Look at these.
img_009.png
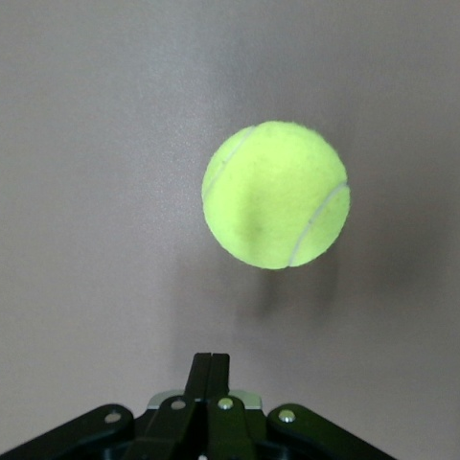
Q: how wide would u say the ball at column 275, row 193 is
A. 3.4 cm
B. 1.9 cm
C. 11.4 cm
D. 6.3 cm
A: D.
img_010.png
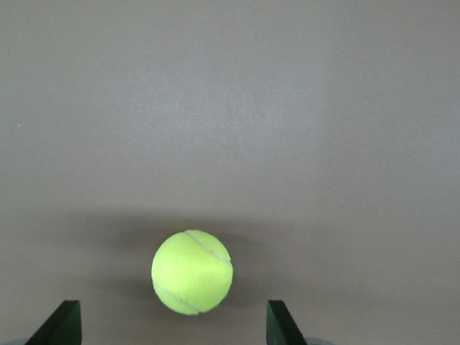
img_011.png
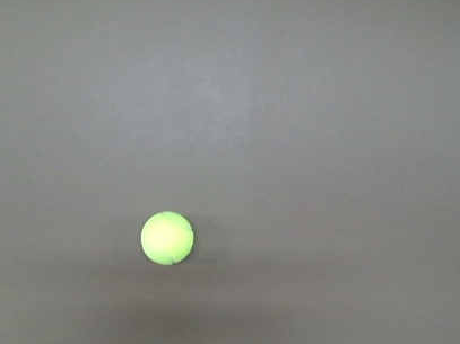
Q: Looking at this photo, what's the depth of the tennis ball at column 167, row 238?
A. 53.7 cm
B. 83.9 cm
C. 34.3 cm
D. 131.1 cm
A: A.
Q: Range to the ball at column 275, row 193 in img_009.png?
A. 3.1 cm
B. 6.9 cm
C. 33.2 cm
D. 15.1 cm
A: D.
